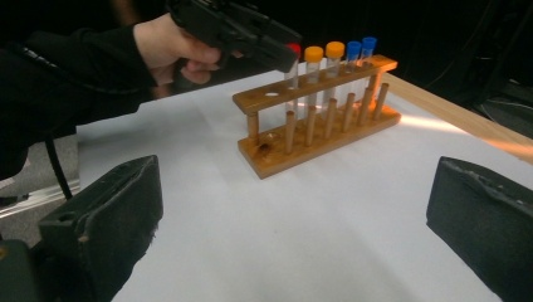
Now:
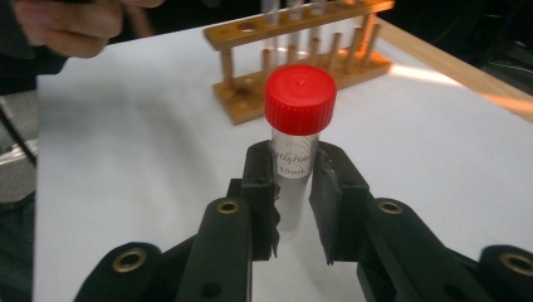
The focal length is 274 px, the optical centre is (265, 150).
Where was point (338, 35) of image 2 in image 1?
[351, 95]
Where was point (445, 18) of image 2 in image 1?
[440, 62]
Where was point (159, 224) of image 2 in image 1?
[198, 279]
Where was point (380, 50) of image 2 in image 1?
[388, 103]
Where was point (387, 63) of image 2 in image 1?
[396, 115]
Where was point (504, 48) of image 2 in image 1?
[499, 86]
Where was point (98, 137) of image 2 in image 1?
hidden
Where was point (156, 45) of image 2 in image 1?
[181, 103]
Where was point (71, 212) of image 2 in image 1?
hidden
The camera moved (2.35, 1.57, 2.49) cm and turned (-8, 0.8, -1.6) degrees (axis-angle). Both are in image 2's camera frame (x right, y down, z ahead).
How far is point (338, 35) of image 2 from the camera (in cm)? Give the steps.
Match in image 1: (351, 95)
Lens distortion: small
Corrected for the turn = (351, 95) rotated by (8, -0.8, 1.6) degrees = (352, 57)
Parallax in y = 57 − 35 = 22 px
Pixels from centre = 57 − 150 = -93 px
Depth = (focal length × move down − pixels from centre × move ahead) / parallax = (274 × 1.57 − (-93) × 2.49) / 22 = (430.18 − (-231.57)) / 22 = 661.75 / 22 = 30.1 cm
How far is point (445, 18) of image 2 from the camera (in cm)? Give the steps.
Match in image 1: (440, 62)
Lens distortion: small
Corrected for the turn = (440, 62) rotated by (8, -0.8, 1.6) degrees = (447, 24)
Parallax in y = 24 − 18 = 6 px, too small to triangulate
Depth ≈ 124.2 cm
